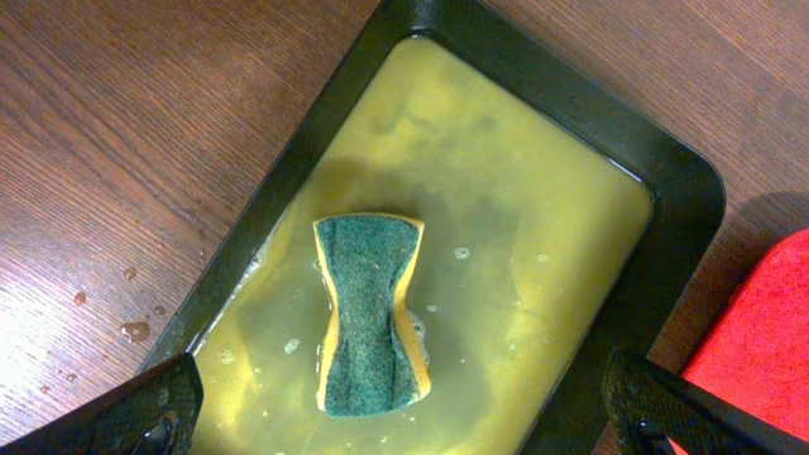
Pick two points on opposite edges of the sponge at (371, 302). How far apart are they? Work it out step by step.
Real size ≈ 8.9 cm
Endpoints: (370, 214), (373, 414)
Size in pixels = √((373 − 370)² + (414 − 214)²) = 200 px
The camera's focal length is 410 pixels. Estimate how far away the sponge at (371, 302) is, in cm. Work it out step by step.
Distance = focal length × real size ÷ size in pixels = 410 × 8.9 ÷ 200 = 18.2 cm
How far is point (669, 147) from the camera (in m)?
0.200
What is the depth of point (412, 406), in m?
0.216
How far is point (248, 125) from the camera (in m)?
0.213
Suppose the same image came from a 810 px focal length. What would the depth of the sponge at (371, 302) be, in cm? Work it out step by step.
Distance = focal length × real size ÷ size in pixels = 810 × 8.9 ÷ 200 = 36.0 cm
